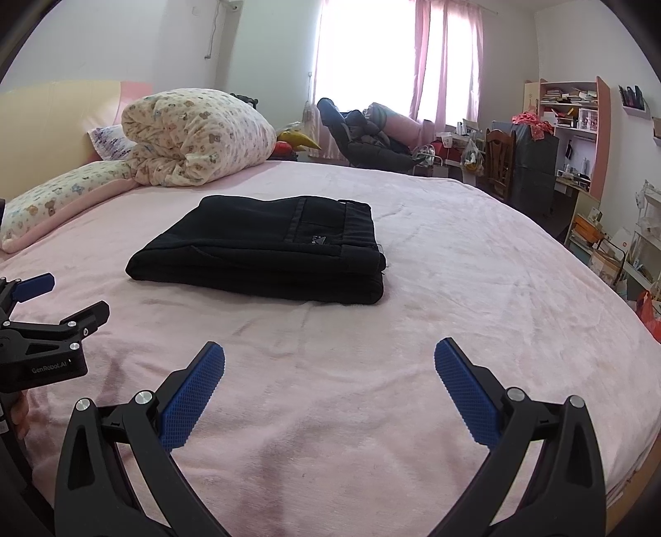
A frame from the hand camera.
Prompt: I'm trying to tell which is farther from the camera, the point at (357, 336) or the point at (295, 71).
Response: The point at (295, 71).

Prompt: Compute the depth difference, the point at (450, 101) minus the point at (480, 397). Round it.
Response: Around 197 centimeters.

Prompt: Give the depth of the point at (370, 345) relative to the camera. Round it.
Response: Around 22 centimeters.

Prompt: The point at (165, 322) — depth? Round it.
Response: Around 21 centimeters.

